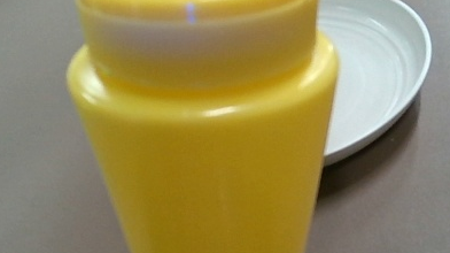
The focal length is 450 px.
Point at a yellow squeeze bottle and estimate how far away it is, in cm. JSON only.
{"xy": [201, 77], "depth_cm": 6.4}
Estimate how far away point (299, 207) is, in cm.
8.2
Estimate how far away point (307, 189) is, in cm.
8.3
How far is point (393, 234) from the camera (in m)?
0.214
